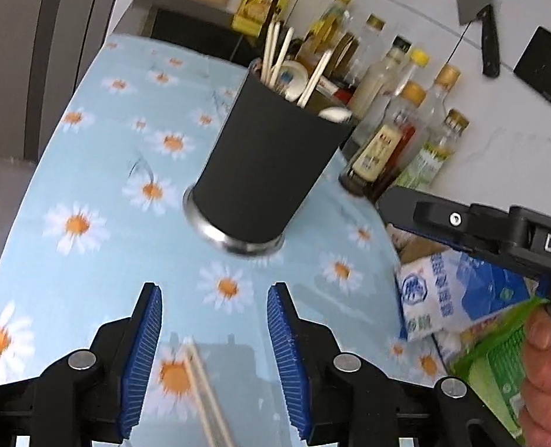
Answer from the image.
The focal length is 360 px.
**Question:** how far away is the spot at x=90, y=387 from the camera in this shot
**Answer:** 6.8 centimetres

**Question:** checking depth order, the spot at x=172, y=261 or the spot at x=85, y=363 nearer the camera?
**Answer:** the spot at x=85, y=363

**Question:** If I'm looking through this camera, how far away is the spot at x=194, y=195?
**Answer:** 37.0 centimetres

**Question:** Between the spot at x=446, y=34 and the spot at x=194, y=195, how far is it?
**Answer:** 52.6 centimetres

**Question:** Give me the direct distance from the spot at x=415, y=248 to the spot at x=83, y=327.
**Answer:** 41.7 centimetres

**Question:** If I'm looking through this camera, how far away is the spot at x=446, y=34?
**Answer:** 53.4 centimetres

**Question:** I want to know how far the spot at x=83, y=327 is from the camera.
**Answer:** 23.3 centimetres

